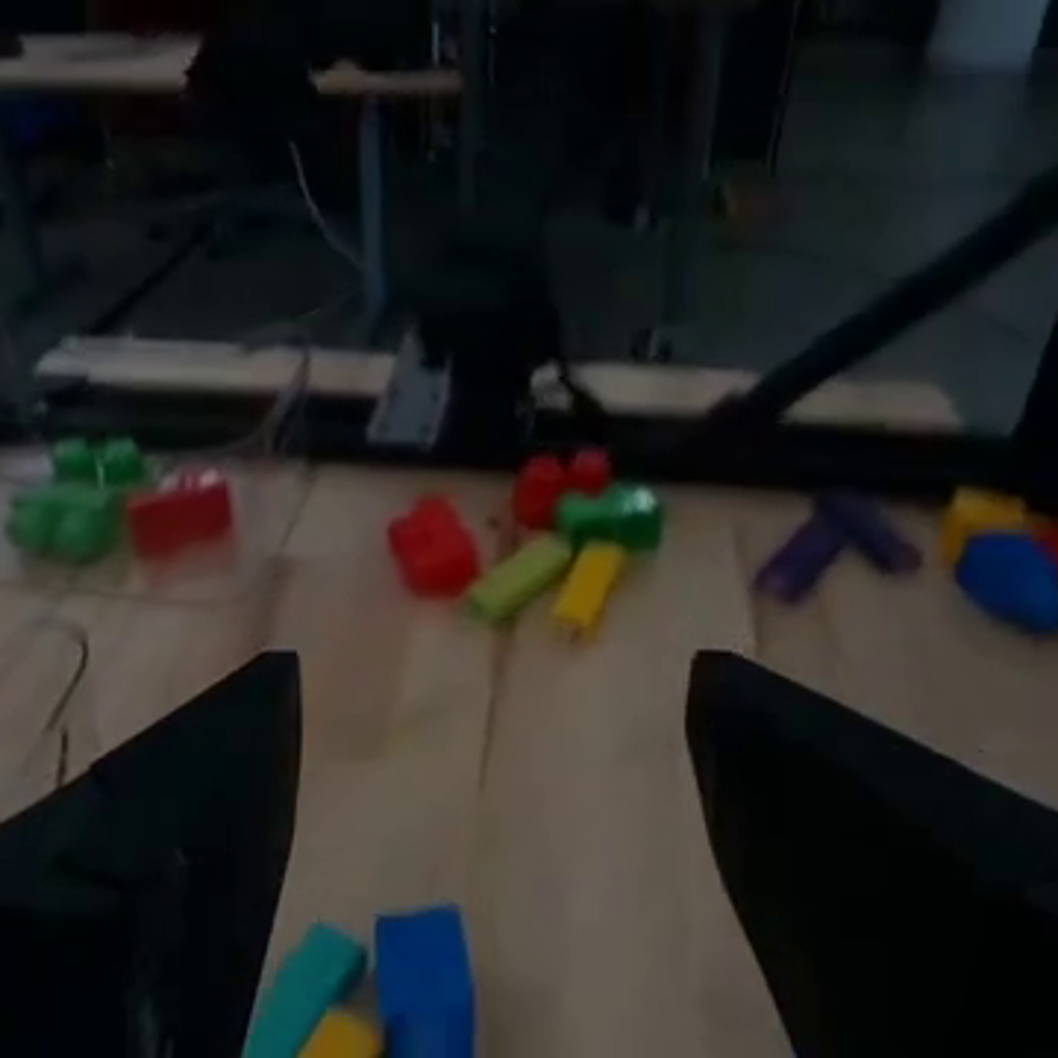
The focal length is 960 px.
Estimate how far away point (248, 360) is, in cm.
81.8
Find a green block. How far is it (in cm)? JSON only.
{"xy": [536, 568], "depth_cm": 55.5}
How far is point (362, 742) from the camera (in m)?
0.465
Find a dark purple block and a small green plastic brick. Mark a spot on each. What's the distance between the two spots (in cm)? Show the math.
Dark purple block: pixel (841, 509), depth ≈ 60.3 cm
Small green plastic brick: pixel (124, 465), depth ≈ 59.6 cm
Offset across the image ≈ 45.3 cm
Depth offset = 60.3 - 59.6 = 0.7 cm
Total distance = √(offset across the image² + depth offset²) = √(45.3² + 0.7²) = 45.3 cm
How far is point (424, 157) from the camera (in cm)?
330.2
